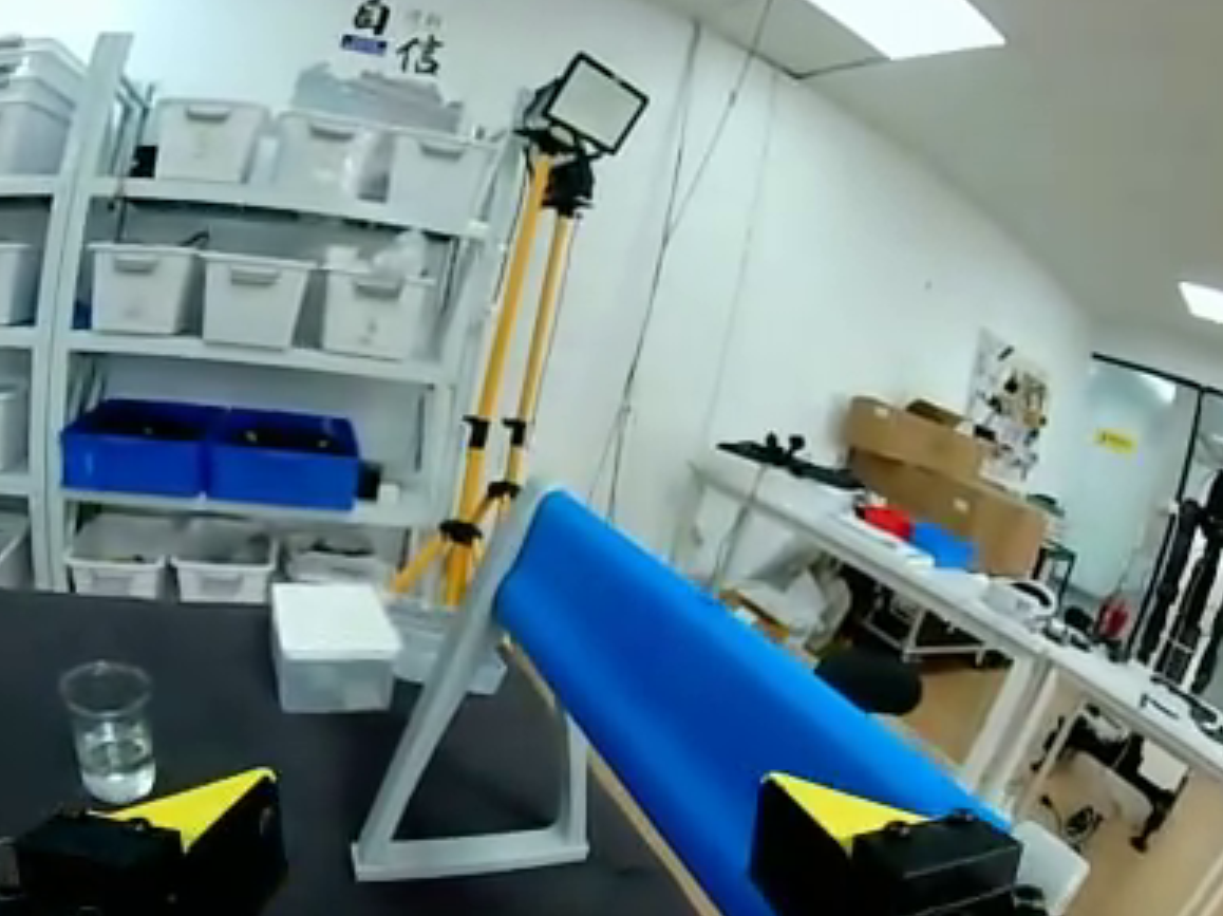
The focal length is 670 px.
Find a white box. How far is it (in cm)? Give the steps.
Location: (337, 638)
Edge pixels: (270, 646), (403, 646)
Apparent size = 403 - 270 = 133 px
Real size ≈ 11.5 cm
Distance = focal length · real size / apparent size = 670 · 11.5 / 133 = 57.9 cm
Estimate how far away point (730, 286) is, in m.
2.622
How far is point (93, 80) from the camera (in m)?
1.151
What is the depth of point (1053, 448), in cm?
397.3
